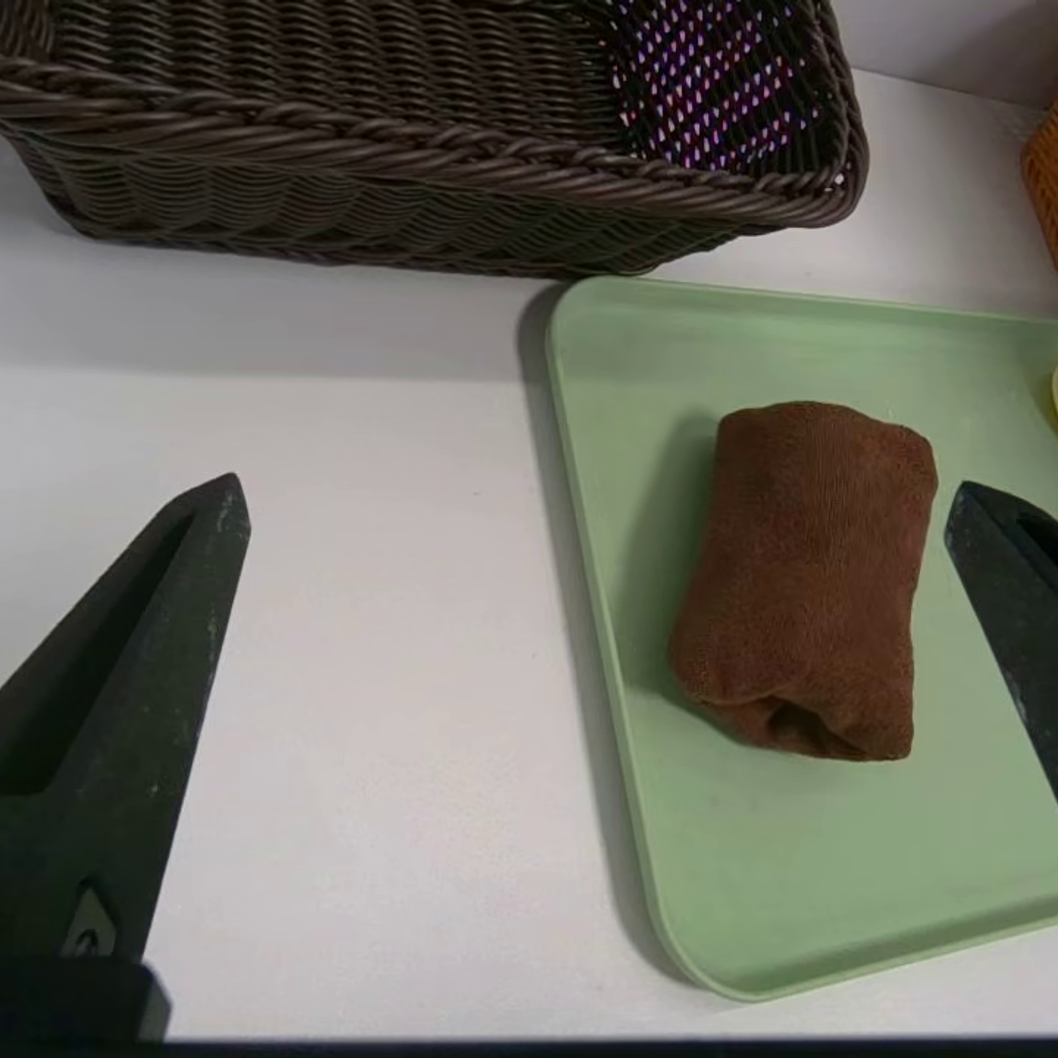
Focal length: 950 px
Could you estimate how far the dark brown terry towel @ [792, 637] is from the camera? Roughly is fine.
30cm
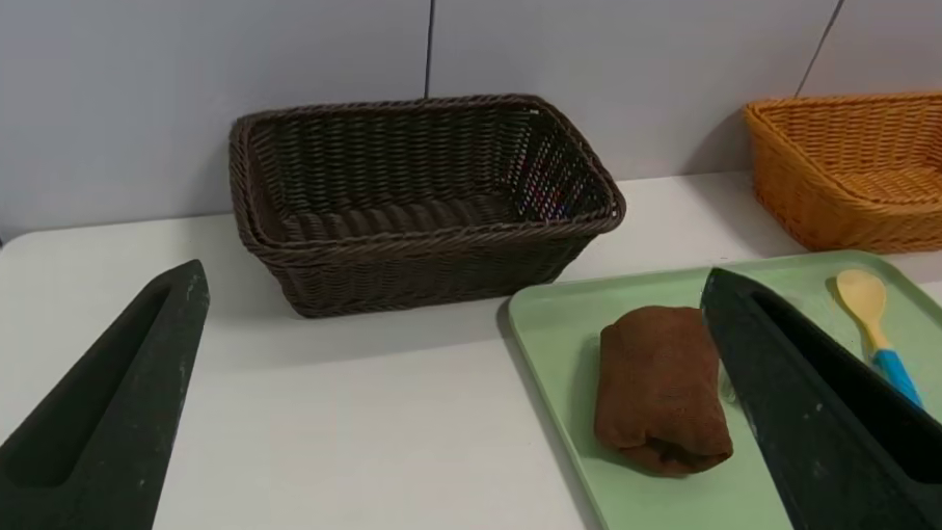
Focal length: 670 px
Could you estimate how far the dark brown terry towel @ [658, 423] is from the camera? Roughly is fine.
43cm
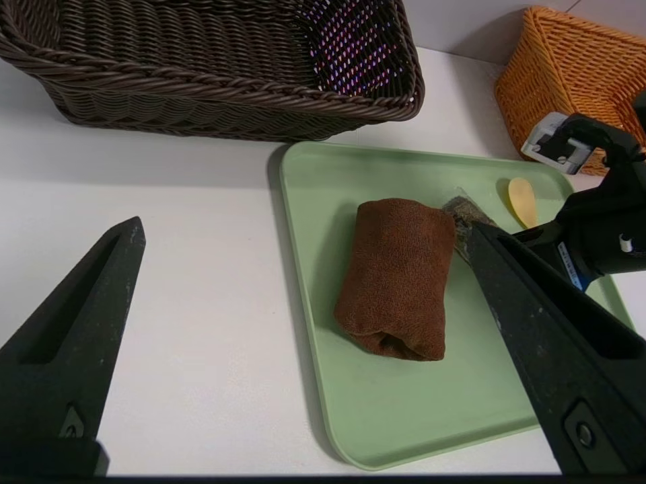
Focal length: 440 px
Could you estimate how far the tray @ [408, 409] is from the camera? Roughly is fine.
34cm
